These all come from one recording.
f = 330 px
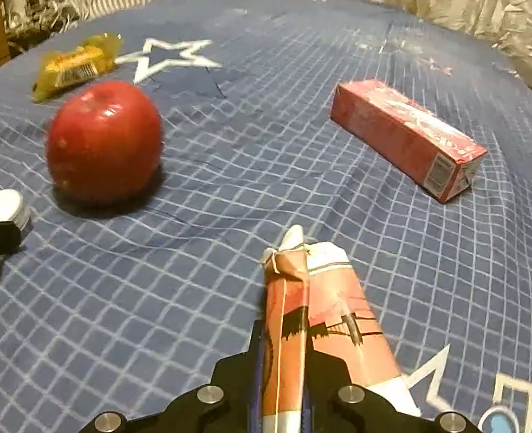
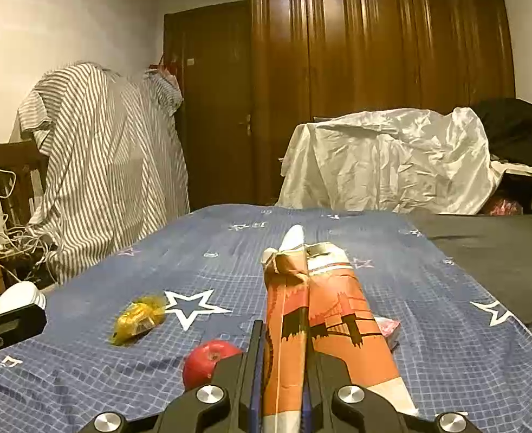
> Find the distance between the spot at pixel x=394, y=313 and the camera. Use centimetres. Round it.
52 centimetres
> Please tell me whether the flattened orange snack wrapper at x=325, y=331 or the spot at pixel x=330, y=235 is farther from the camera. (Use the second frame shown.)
The spot at pixel x=330, y=235
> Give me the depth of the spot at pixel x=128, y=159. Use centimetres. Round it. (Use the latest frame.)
169 centimetres
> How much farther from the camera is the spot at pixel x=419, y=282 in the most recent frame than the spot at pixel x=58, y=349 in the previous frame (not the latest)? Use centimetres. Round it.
52 centimetres
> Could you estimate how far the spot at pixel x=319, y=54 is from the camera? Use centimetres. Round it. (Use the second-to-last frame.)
40 centimetres
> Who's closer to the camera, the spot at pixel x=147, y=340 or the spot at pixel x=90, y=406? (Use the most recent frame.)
The spot at pixel x=90, y=406
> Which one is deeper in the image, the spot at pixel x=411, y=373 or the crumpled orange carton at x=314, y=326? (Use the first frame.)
The spot at pixel x=411, y=373
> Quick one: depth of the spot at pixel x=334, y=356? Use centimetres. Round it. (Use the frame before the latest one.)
9 centimetres
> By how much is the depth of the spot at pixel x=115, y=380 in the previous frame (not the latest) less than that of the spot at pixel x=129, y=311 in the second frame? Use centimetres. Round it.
35 centimetres
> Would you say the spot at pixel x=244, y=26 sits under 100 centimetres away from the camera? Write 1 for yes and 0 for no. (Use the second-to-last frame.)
1
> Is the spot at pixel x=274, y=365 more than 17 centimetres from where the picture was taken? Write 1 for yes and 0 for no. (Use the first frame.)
0
